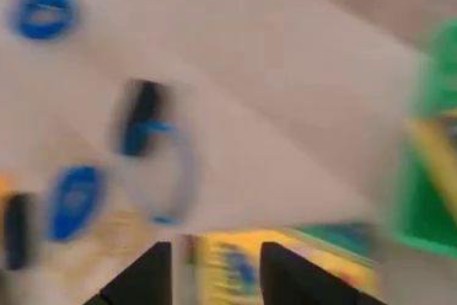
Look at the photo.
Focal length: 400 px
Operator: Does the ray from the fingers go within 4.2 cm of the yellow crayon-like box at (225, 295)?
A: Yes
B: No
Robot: B
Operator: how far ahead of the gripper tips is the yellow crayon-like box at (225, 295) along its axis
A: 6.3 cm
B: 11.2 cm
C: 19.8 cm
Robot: B
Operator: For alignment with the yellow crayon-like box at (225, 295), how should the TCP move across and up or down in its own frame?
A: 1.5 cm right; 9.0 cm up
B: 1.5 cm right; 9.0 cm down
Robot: B
